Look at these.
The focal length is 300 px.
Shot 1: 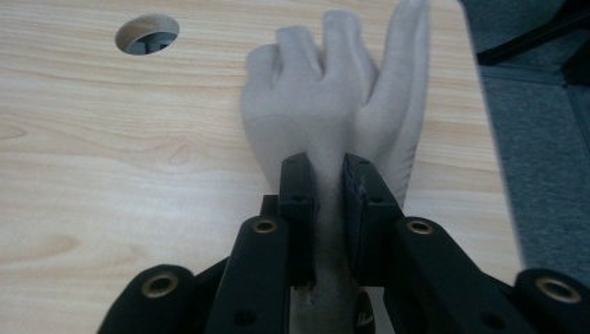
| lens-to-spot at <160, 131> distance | 191 mm |
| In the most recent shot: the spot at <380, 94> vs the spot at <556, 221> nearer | the spot at <380, 94> |
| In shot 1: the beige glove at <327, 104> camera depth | 158 mm |
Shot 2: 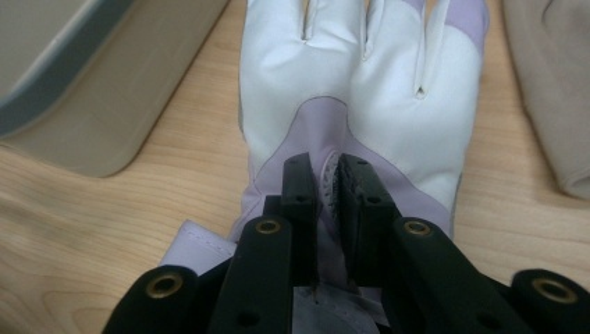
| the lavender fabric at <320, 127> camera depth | 104 mm |
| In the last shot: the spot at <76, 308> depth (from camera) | 185 mm |
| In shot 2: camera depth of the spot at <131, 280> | 186 mm |
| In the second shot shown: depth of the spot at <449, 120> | 118 mm |
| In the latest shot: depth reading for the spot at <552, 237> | 155 mm |
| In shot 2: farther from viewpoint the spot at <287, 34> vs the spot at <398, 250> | the spot at <287, 34> |
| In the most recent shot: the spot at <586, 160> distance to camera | 156 mm |
